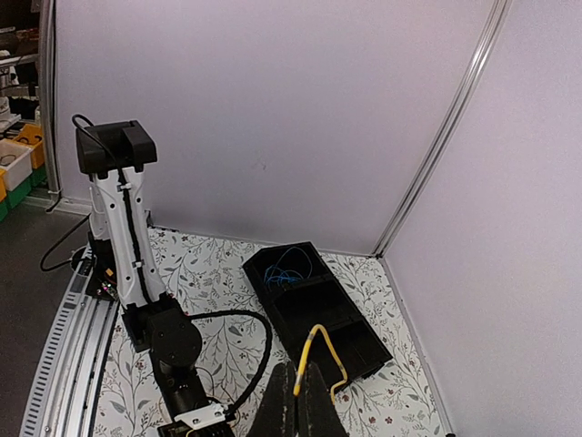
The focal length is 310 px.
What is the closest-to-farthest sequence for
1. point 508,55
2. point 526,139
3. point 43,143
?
point 526,139 → point 508,55 → point 43,143

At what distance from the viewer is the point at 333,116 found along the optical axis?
2.367 ft

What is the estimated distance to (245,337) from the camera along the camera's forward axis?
0.611 meters

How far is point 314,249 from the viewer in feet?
2.540

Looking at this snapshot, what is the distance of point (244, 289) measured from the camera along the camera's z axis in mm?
715

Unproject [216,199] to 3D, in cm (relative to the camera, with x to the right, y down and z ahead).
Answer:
(-20.6, -4.5, 83.1)

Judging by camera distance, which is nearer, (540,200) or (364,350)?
(540,200)

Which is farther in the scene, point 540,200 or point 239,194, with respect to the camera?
point 239,194

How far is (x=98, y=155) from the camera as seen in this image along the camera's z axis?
300 millimetres

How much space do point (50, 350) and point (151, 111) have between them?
0.569 metres

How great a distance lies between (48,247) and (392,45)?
0.960 m

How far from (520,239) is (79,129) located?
0.770m

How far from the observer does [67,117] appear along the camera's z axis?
621 mm

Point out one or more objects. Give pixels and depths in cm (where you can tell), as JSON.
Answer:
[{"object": "black tray", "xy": [318, 314], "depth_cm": 71.2}, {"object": "blue cable", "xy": [289, 266]}]

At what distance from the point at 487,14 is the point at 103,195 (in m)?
0.902

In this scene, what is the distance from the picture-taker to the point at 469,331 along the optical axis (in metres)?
0.585

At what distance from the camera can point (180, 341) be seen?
305mm

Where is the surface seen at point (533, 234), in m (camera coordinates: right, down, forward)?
(0.466, 0.035, 0.473)
